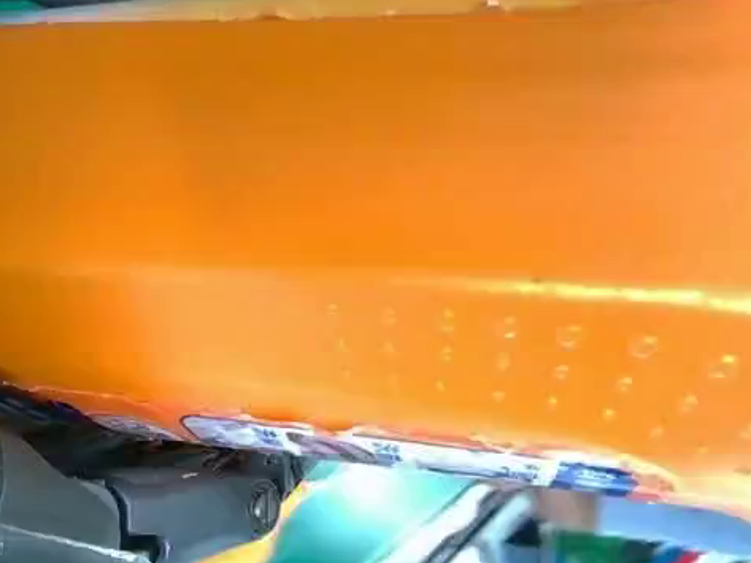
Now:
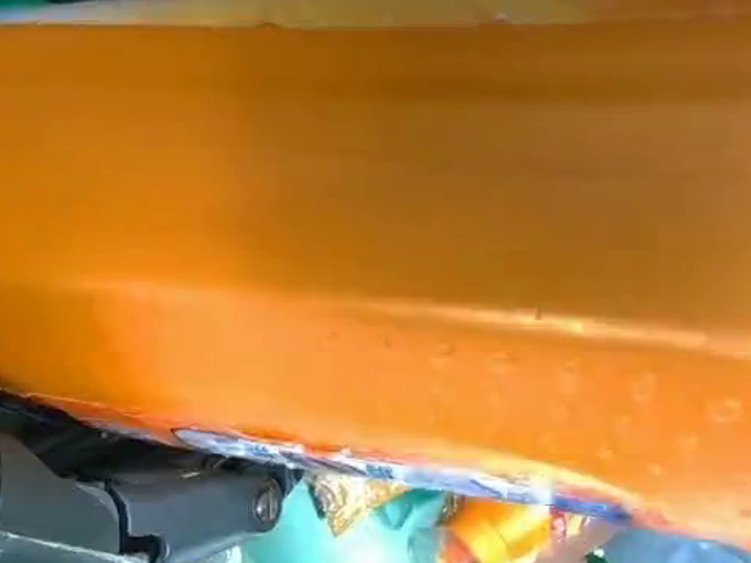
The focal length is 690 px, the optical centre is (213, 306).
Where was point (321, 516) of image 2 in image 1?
hidden
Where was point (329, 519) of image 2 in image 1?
hidden
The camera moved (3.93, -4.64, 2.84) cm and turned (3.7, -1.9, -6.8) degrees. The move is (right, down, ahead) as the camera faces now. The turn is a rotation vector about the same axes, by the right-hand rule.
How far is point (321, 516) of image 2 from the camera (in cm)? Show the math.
Match in image 1: hidden, so can't triangulate
Depth by eye ≈ 48.3 cm
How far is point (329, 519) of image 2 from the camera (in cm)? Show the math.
Match in image 1: hidden, so can't triangulate
Depth by eye ≈ 48.2 cm
